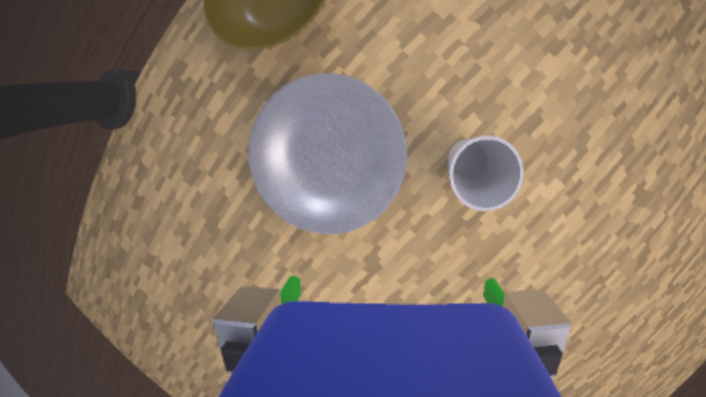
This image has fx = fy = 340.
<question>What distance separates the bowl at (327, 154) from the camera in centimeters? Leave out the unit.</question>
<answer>40.5</answer>
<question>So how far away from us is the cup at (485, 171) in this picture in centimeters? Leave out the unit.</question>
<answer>37.6</answer>
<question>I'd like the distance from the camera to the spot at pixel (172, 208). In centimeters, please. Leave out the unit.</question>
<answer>46.1</answer>
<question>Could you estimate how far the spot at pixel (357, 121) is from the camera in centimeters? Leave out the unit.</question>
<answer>39.1</answer>
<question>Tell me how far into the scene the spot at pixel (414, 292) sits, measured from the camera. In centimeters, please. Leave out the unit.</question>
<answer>43.8</answer>
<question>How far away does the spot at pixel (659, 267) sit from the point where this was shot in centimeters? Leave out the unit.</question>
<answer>37.4</answer>
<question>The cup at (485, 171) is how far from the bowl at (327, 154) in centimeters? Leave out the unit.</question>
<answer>18.7</answer>
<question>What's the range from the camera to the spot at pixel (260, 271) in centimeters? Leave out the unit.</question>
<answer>46.3</answer>
